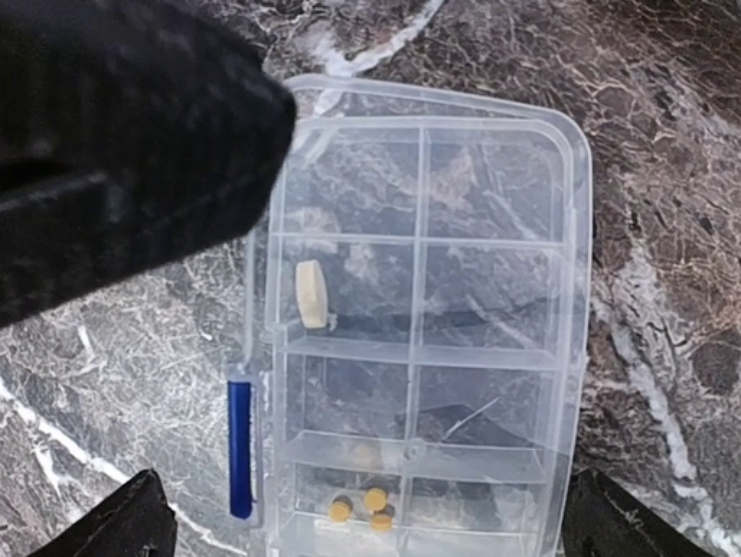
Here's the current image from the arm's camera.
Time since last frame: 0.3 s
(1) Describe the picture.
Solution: A clear compartment box with a blue latch sits on a dark marbled surface with white veins, holding one long off-white pill and a few small round yellowish-orange tablets, with dark gripper parts at the edges.
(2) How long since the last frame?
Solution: It has been 0.3 s since the last frame.
(3) What move in the gripper's own frame would carry the fingertips to the white pill at pixel x=310, y=293?
Solution: 1.5 cm to the left, 2.5 cm up and 4.4 cm forward
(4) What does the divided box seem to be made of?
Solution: Clear plastic
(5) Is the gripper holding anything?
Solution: No, the gripper doesn't appear to be holding anything.
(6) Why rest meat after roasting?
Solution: Resting lets the juices settle back into the meat, so less is lost when it is cut.
